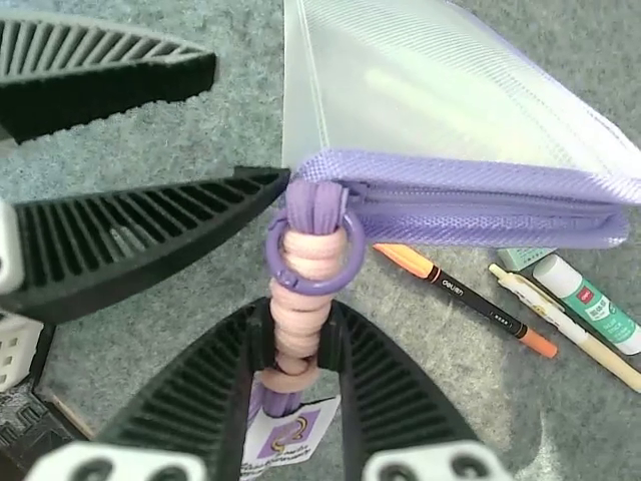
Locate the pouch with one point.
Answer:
(431, 90)

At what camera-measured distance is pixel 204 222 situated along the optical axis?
0.107 metres

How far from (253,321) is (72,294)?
0.130ft

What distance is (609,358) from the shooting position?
0.293 meters

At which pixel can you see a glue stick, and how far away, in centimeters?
[591, 302], 28.2 centimeters

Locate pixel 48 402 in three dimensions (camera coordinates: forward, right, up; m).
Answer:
(0.272, -0.170, -0.097)

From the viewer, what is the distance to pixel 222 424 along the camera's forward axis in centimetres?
8.2

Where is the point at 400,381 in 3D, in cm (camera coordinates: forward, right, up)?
(9.4, 1.4, -2.9)

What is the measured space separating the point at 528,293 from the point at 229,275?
188 millimetres

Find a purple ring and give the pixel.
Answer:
(312, 286)

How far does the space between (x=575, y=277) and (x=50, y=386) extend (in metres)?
0.328

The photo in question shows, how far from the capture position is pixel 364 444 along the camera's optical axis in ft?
0.259

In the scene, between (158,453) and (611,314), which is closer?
(158,453)

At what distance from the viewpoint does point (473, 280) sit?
29.4 centimetres

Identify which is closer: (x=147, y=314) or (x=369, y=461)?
(x=369, y=461)

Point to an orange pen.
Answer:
(461,297)

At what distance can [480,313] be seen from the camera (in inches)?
11.30

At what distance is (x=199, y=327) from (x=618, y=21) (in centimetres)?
34.2

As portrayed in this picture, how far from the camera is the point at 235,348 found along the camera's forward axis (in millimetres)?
104

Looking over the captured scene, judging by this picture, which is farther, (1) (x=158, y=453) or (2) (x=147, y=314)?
(2) (x=147, y=314)

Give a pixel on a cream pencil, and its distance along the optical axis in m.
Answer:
(571, 336), 0.292 m

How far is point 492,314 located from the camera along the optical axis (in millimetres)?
286

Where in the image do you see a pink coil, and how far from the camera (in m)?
(301, 252), 0.104 m
